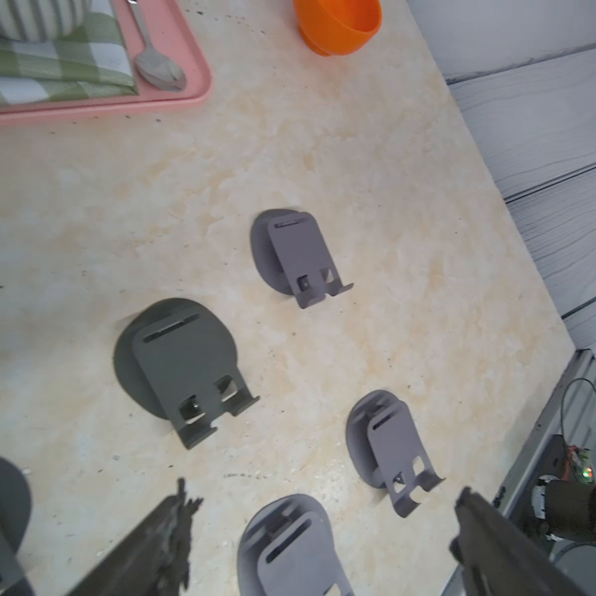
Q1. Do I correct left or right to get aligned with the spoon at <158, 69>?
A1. Horizontally, the spoon at <158, 69> is offset from the gripper to the left.

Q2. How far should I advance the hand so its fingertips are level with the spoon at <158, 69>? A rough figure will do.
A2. Only counting the approach direction, the spoon at <158, 69> is forward of the fingertip plane by 28 cm.

